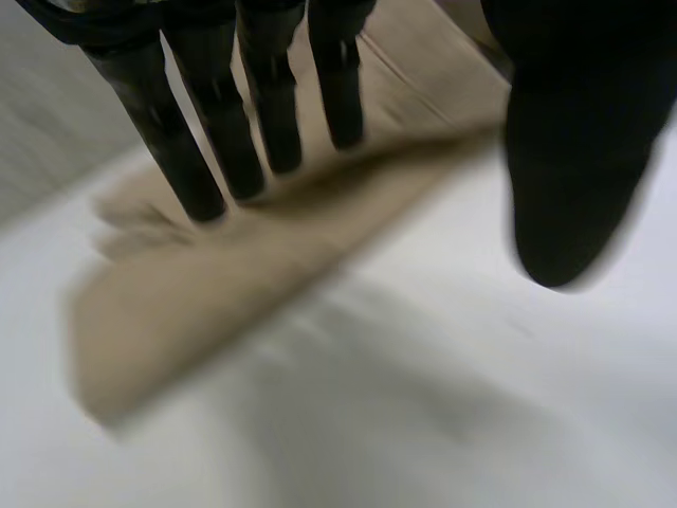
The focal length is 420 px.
Query: How far away from the viewer does pixel (16,374) sit in millimeters?
Result: 280 millimeters.
Query: Checking: how far is pixel (103,472) from my camera right now in millimeters?
Result: 209 millimeters.
Query: So how far away from us is pixel (41,219) in this picture in millimeters?
Result: 550 millimeters.
Query: Give me the depth of pixel (577,436). Answer in millimeters.
Result: 164 millimeters.
Query: Which sits closer to the camera, pixel (568,420) or pixel (80,67), in this frame?
Result: Pixel (568,420).
Query: What's the 3D distance pixel (80,67) to pixel (41,219) in millimeters?
Result: 238 millimeters.
Query: Range to pixel (67,67) in millimeters?
Result: 595 millimeters.
